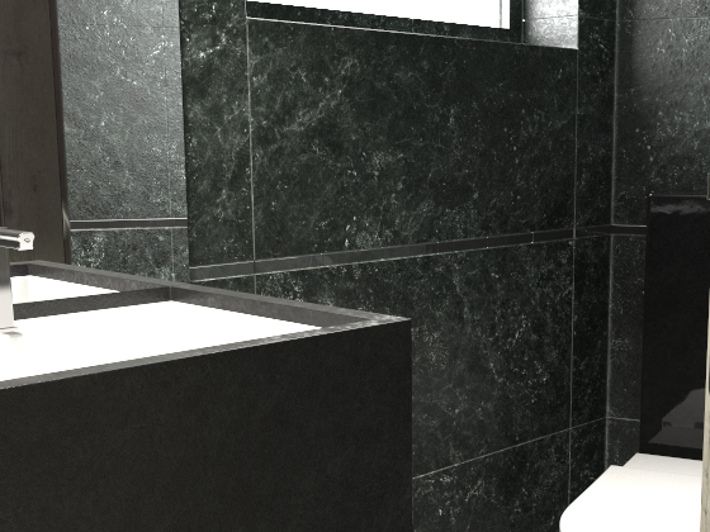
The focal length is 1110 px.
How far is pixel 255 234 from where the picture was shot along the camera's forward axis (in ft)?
7.29

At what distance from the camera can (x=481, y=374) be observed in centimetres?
272

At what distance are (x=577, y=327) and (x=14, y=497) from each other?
1992 mm

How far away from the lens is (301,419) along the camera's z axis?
152cm

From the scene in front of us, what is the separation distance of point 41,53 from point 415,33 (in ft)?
2.98

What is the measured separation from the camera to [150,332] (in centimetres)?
188

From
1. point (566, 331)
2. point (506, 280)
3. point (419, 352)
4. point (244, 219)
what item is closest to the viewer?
point (244, 219)

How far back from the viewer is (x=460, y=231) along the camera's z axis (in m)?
2.63

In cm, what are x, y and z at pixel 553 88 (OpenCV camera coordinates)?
(51, -45, 282)

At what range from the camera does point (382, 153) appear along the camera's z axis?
95.9 inches

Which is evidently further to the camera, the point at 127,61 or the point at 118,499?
the point at 127,61

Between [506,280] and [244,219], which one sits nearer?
[244,219]

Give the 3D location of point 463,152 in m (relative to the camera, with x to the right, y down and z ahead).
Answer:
(0.26, -0.27, 2.61)

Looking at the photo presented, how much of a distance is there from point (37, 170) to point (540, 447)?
5.22 ft

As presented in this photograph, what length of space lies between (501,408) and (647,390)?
39cm

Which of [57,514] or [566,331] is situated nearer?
[57,514]

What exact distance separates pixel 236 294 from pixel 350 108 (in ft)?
2.00

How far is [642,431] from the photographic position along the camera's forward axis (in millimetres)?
2818

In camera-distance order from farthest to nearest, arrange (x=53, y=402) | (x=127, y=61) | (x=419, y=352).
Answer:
(x=419, y=352) > (x=127, y=61) > (x=53, y=402)

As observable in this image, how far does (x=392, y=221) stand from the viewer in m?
2.47

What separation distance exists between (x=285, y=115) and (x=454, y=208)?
0.54 m

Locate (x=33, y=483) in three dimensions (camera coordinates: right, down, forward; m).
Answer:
(-0.36, 0.24, 1.26)

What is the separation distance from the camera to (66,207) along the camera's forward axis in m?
1.90
